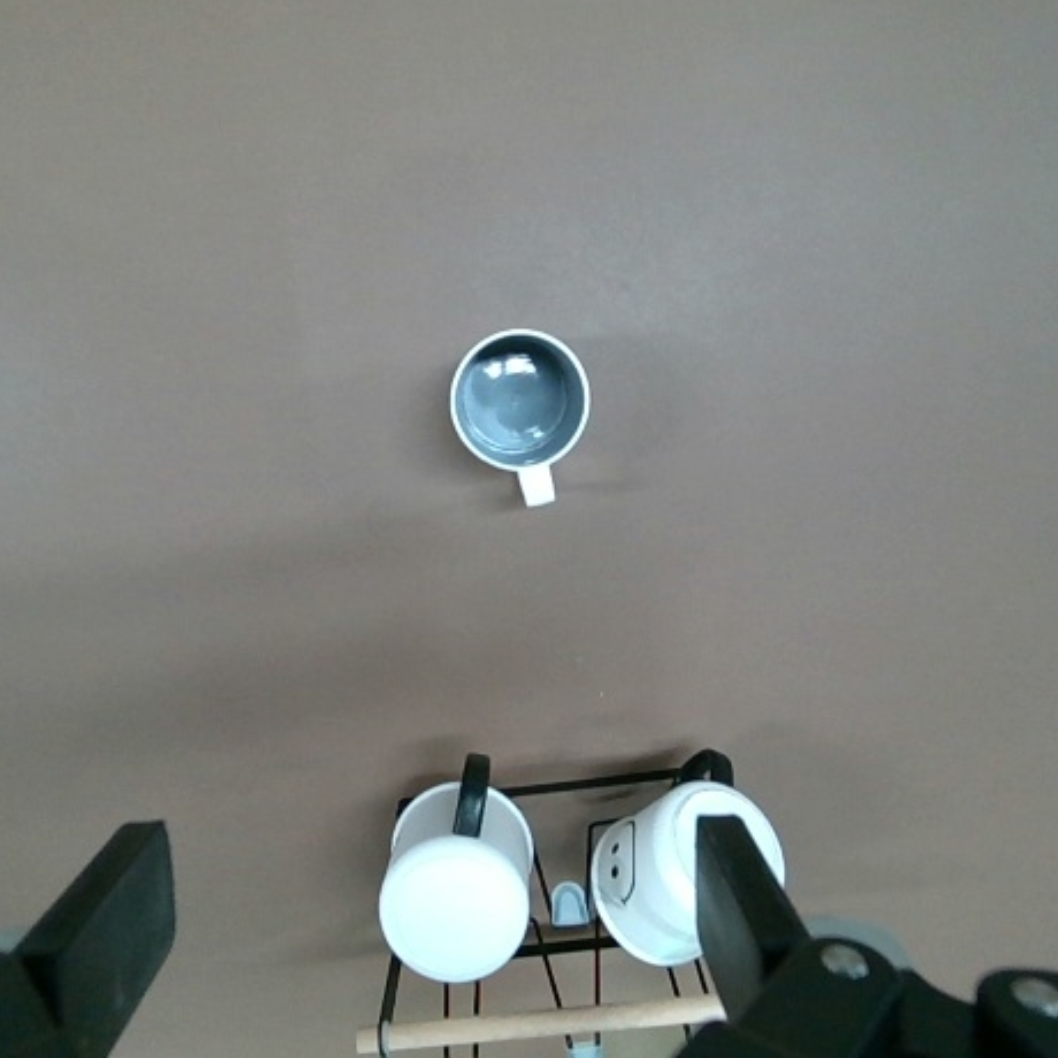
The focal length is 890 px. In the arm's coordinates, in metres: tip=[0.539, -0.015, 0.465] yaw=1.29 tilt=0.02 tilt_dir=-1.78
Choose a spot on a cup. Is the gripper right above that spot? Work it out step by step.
Cup: pixel (454, 891)
Spot straight below the gripper: (487, 517)
Error right in the picture: about -0.018 m
Error up in the picture: about -0.198 m
Picture right, in the arm's axes = (cos(yaw), sin(yaw)) = (cos(1.29), sin(1.29)) = (0.277, 0.961)
Picture up, in the arm's axes = (-sin(yaw), cos(yaw)) = (-0.961, 0.277)
Move = error right * picture right + error up * picture up = -0.018 * (0.277, 0.961) + (-0.198) * (-0.961, 0.277) = (0.185, -0.072) m
New position = tip + move = (0.539, -0.015) + (0.185, -0.072) = (0.724, -0.087) m
Length of the move = sqrt(0.185^2 + (-0.072)^2) = 0.199 m
Lined up (within 0.02 m)? 0.199 >= 0.02, so no
